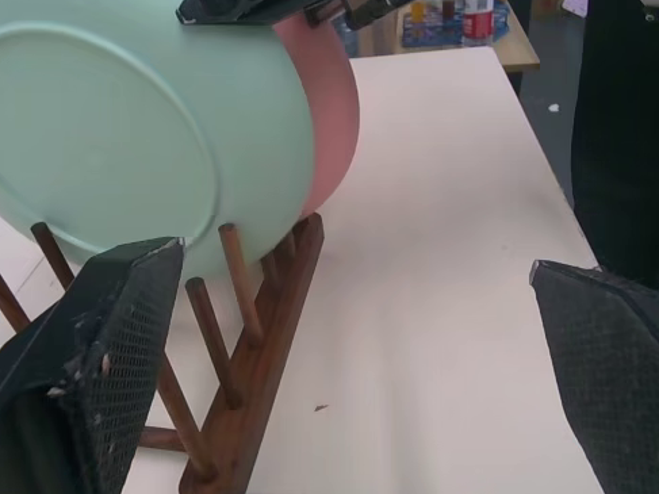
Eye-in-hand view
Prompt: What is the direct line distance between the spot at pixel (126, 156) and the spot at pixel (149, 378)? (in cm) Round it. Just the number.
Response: 14

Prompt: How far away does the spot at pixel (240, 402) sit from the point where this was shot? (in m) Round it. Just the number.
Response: 0.25

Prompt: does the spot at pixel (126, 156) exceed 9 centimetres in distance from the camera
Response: yes

